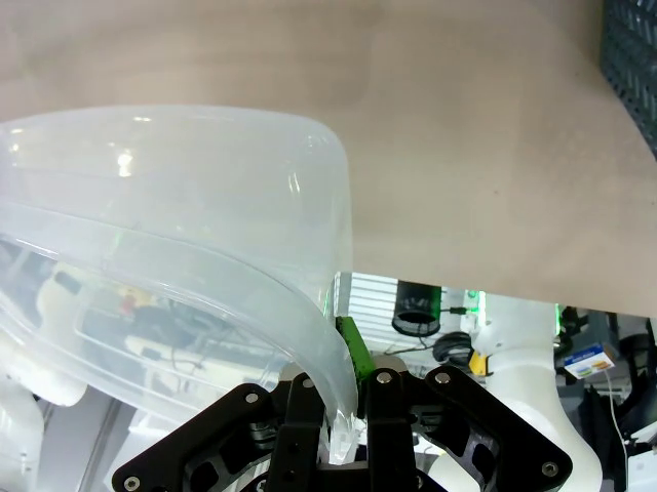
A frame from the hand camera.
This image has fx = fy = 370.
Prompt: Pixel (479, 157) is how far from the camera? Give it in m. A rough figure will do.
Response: approx. 0.28 m

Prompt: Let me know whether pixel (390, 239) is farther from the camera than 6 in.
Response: yes

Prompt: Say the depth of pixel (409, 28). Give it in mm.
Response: approx. 213 mm

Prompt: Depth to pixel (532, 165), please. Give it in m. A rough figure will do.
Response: approx. 0.27 m

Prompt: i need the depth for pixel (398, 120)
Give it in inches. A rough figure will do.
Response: approx. 11 in

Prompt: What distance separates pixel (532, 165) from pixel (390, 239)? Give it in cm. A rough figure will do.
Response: approx. 16 cm

